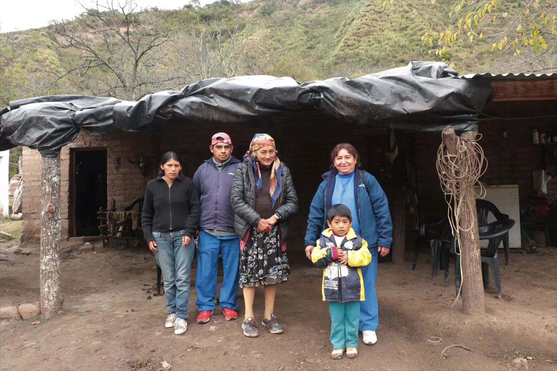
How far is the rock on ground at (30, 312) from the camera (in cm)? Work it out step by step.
Opposite edges: (18, 311), (40, 311)
Real span ~ 25.6 cm
Apparent span = 40 - 18 = 22 px
Focal length ~ 380 px
Distance from the camera = focal length * real span / apparent span = 380 * 25.6 / 22 = 442.2 cm
